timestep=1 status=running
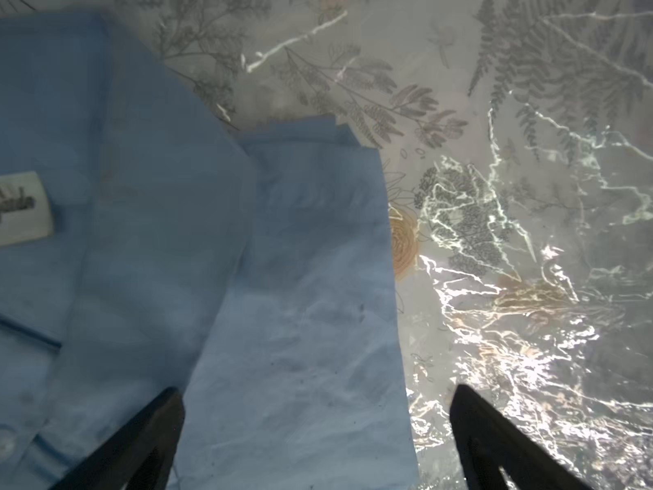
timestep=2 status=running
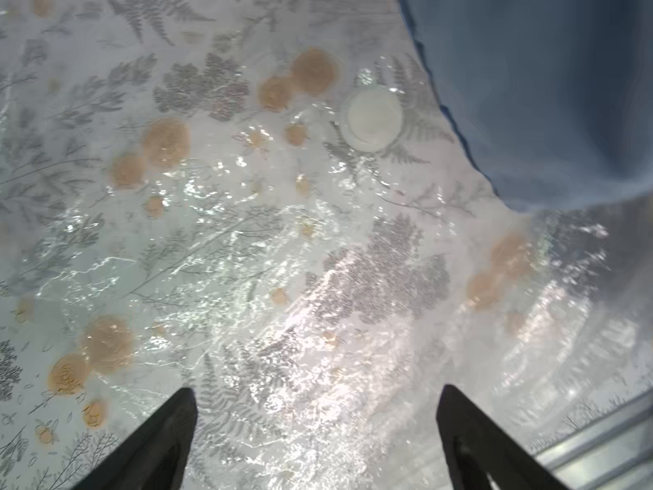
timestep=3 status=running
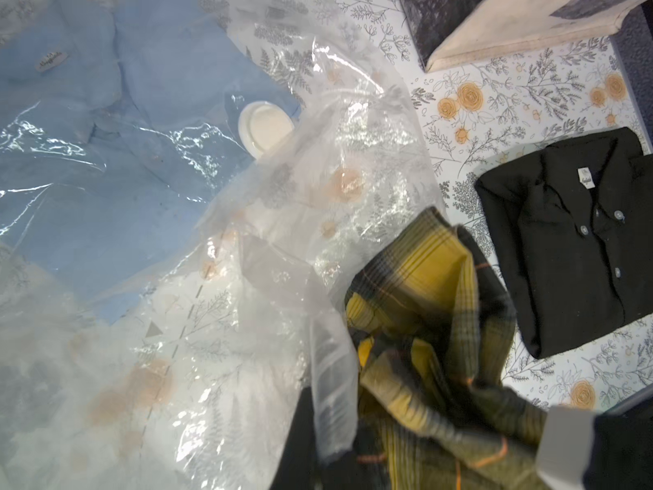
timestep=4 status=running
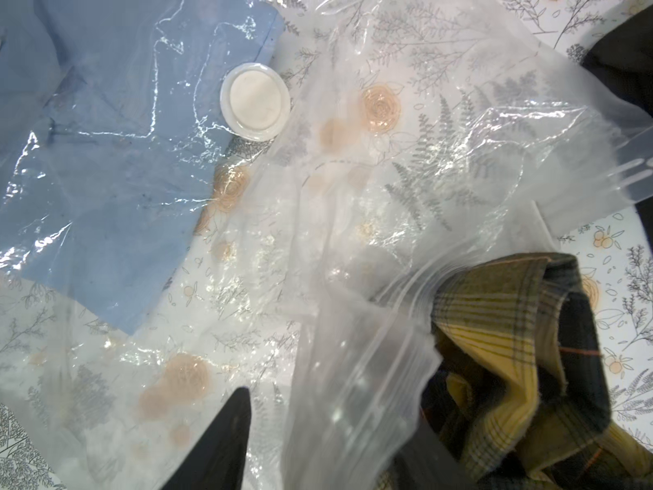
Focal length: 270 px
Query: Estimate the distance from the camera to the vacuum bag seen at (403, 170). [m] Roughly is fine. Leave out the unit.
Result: 0.25
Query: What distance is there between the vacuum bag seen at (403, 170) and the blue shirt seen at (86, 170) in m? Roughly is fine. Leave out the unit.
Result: 0.29
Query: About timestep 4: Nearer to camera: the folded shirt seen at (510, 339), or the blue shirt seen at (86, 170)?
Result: folded shirt
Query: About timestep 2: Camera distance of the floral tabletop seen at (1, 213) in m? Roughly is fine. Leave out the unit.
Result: 0.23
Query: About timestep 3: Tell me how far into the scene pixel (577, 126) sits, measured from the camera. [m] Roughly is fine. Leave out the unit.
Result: 0.43
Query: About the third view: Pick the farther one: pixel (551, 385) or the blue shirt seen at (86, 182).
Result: pixel (551, 385)
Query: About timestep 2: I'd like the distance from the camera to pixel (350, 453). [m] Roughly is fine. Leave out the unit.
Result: 0.24
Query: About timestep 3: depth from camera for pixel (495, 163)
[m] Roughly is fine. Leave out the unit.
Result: 0.39
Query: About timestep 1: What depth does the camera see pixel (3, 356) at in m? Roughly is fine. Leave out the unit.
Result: 0.10
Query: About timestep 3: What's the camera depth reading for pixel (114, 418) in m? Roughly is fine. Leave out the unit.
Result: 0.26
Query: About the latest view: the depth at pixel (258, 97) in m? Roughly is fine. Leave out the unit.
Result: 0.24
